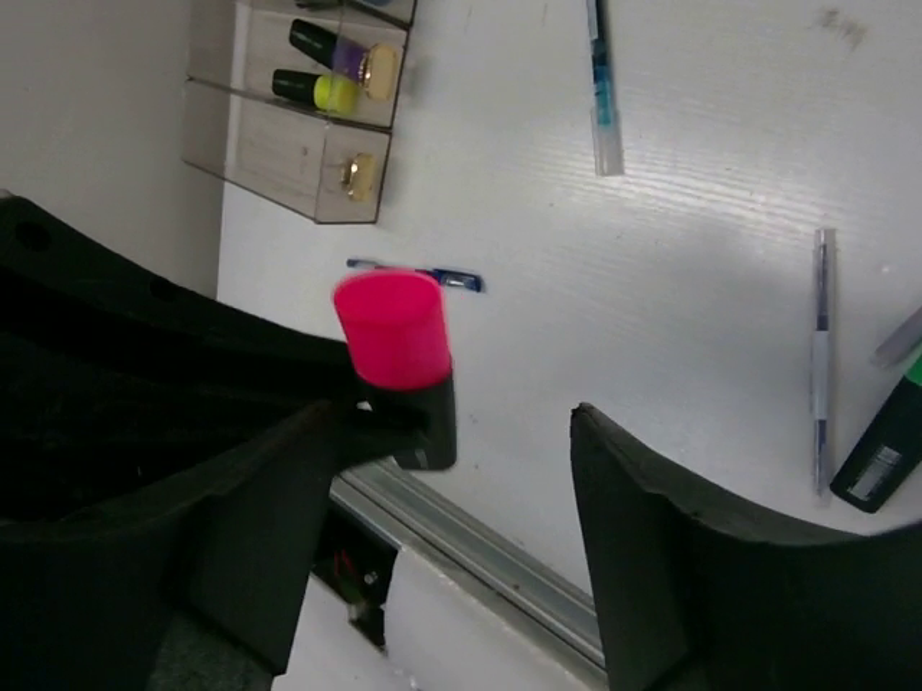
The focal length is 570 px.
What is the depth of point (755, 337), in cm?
32.3
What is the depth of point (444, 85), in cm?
42.9
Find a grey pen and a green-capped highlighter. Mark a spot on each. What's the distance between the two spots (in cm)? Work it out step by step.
Grey pen: pixel (821, 367), depth ≈ 30.3 cm
Green-capped highlighter: pixel (885, 457), depth ≈ 28.3 cm
Gap across the image ≈ 4.9 cm
Depth gap = 30.3 − 28.3 = 2.0 cm
Distance = √(gap across the image² + depth gap²) = √(4.9² + 2.0²) = 5.3 cm
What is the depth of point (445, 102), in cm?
43.0
